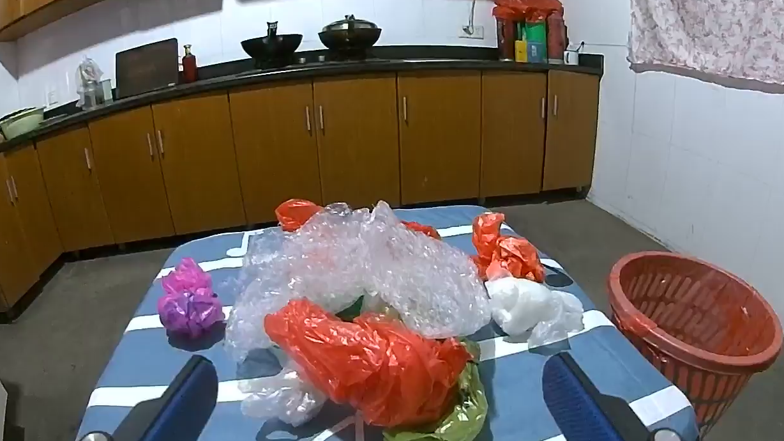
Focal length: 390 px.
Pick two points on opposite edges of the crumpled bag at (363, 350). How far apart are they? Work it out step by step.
Real size ≈ 6.8 cm
Endpoints: (345, 404), (377, 313)
Size in the image = √((377 − 345)² + (404 − 313)²) = 96 px
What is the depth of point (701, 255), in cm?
131.5
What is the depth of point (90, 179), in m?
1.533
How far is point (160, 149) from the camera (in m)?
1.570
